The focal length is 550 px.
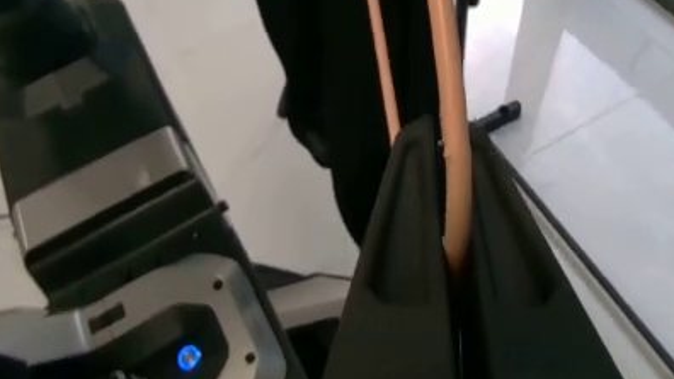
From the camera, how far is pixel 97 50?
535 millimetres

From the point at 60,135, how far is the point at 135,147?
0.073 m

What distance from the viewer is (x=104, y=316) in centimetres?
41.9

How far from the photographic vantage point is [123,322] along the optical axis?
1.353 feet

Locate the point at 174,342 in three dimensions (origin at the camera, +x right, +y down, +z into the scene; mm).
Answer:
(-115, 109, 417)

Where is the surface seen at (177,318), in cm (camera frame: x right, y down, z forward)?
(-11.3, 9.3, 41.7)

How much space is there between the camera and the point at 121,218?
1.503 ft

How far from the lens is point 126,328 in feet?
1.340

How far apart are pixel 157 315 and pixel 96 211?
0.341 feet

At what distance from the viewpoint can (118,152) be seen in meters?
0.479

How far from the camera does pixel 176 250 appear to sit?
456 millimetres

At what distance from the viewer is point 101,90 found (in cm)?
51.2

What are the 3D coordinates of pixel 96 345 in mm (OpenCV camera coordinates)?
(-164, 107, 403)

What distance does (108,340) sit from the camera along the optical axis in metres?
0.405
